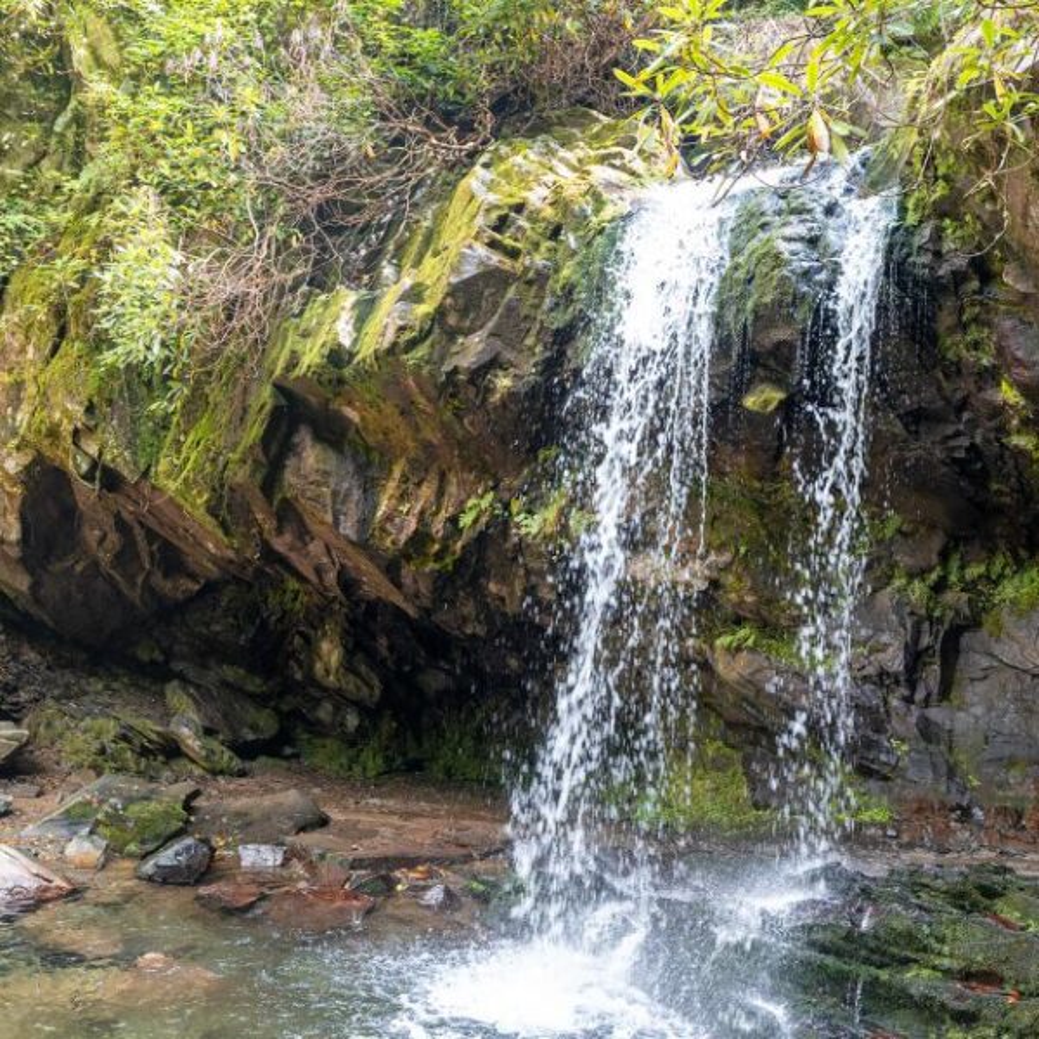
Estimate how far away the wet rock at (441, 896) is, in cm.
643.4
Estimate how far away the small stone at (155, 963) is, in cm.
539.5
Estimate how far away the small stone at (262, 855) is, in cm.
706.6
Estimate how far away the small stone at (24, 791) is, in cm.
896.1
